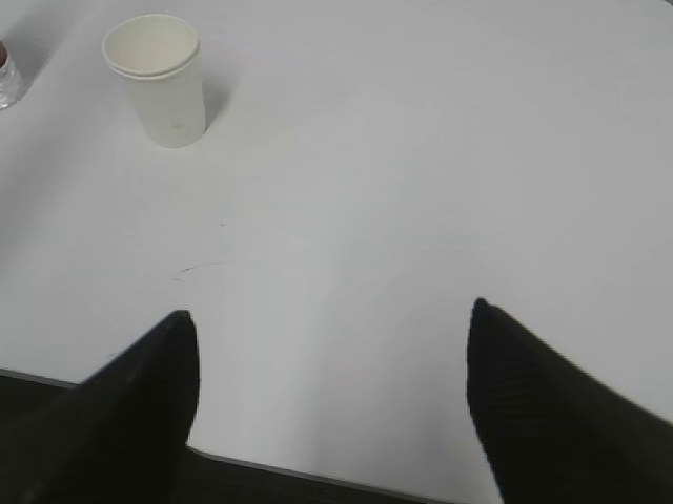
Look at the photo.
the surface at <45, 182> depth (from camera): 0.43 m
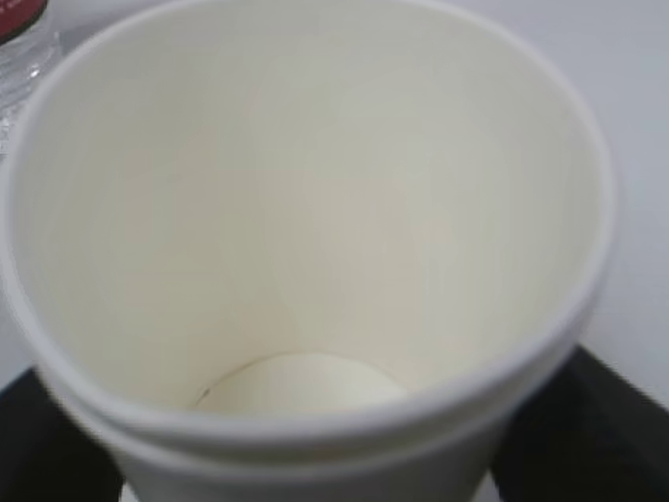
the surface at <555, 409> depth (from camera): 0.09 m
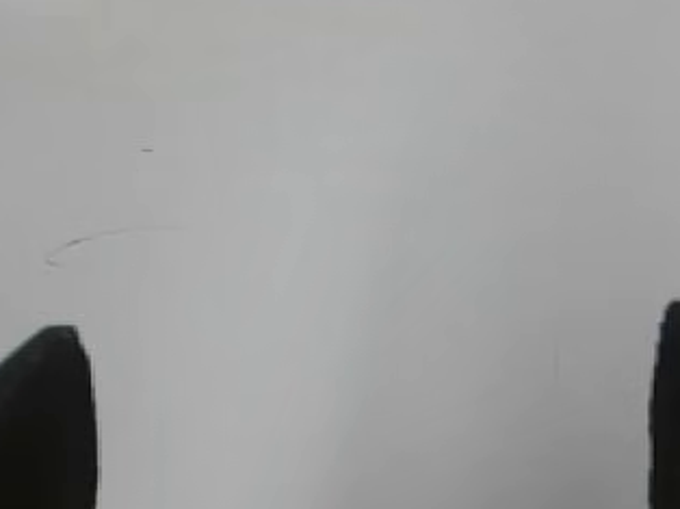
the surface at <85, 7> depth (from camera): 0.45 m
